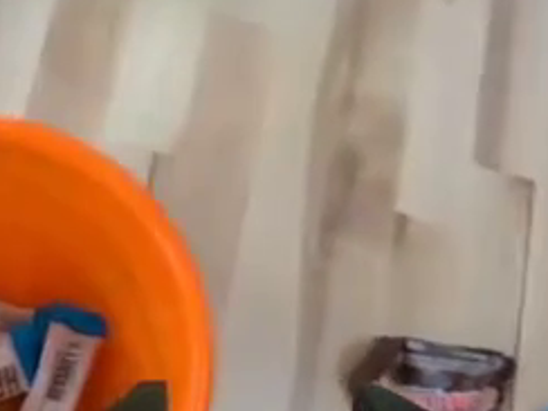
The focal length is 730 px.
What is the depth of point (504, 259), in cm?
43.3
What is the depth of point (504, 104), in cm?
45.4
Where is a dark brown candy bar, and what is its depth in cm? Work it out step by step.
Position in the image: (452, 380)
Endpoints: (353, 366), (509, 390)
Apparent size = sqrt((509 - 353)^2 + (390 - 366)^2) = 158 px
Real size ≈ 8.9 cm
Distance from the camera = focal length * real size / apparent size = 730 * 8.9 / 158 = 41.1 cm
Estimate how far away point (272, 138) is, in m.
0.421
